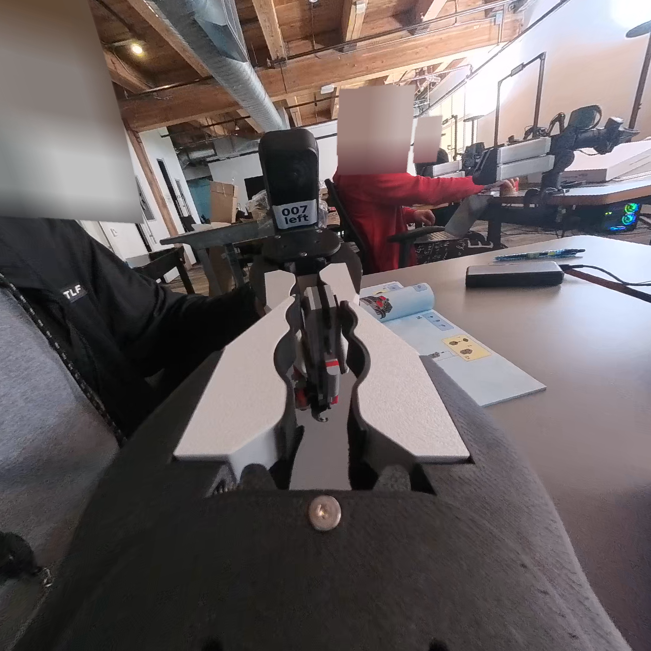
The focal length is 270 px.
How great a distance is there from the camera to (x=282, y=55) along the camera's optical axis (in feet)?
14.017

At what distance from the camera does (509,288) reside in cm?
43.8

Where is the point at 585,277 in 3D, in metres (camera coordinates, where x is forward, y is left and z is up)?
(0.417, -0.396, 0.073)

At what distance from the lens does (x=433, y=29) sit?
171.63 inches

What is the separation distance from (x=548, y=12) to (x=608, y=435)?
6.293 m

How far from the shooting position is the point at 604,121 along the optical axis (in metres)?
3.435

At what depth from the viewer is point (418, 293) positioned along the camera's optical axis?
15.94 inches

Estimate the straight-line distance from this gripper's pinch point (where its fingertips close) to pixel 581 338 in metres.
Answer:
0.314

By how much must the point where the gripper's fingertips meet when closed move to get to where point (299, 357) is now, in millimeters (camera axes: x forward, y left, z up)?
(22, 15, -35)

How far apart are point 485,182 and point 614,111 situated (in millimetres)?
4192

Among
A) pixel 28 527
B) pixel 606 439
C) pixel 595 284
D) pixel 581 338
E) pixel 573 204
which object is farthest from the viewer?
pixel 573 204

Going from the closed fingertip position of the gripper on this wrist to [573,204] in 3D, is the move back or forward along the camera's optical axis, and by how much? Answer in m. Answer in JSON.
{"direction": "forward", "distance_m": 0.840}

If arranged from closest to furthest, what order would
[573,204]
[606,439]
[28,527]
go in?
[606,439] → [28,527] → [573,204]

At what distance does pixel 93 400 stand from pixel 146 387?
0.100 m

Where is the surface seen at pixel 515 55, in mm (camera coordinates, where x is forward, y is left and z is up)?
(4416, -3078, 4361)

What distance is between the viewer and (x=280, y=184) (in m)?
0.221

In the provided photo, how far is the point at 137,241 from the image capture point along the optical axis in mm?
4700

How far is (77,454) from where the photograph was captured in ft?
0.853

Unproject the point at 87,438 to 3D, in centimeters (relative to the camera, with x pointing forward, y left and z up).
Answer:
(27.3, 23.8, -11.3)

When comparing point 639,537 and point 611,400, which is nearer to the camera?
point 639,537

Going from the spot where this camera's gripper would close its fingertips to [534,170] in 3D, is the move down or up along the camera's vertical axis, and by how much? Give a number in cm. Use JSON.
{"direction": "up", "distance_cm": 57.8}

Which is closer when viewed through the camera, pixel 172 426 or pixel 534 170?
pixel 172 426

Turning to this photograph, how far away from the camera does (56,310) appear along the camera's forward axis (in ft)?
0.864

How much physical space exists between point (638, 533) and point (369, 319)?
0.190 meters

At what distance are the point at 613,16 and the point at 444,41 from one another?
2.204 metres

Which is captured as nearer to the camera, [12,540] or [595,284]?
[12,540]

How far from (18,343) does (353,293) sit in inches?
11.30
